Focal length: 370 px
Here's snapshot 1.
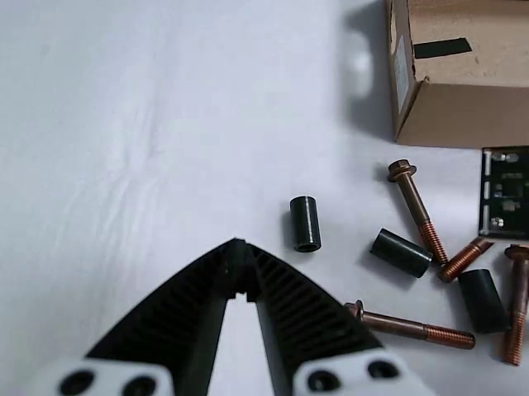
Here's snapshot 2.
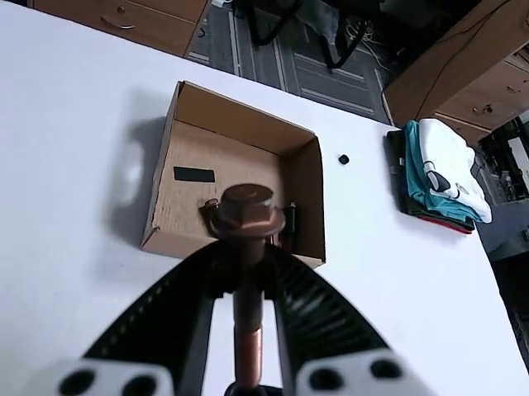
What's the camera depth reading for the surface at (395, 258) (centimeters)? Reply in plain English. Roughly 57.9 cm.
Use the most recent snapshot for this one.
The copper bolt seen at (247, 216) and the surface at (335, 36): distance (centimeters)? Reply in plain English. I'd say 313.1 cm.
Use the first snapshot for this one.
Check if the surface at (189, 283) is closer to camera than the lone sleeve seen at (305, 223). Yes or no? Yes.
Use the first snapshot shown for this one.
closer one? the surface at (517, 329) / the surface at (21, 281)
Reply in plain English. The surface at (517, 329) is closer to the camera.
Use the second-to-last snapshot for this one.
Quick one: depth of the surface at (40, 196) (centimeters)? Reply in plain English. Estimated at 28.5 cm.
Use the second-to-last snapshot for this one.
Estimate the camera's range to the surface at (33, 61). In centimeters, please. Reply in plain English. It's about 36.5 cm away.
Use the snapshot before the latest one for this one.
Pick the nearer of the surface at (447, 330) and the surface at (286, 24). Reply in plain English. Pretty sure it's the surface at (447, 330).
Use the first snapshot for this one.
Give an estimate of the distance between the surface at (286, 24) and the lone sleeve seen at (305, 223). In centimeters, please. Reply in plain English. About 23.0 cm, straight-line.
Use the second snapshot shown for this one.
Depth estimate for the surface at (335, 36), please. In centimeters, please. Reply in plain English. Roughly 292.5 cm.
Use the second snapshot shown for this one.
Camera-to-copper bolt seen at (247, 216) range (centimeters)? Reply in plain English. About 11.6 cm from the camera.
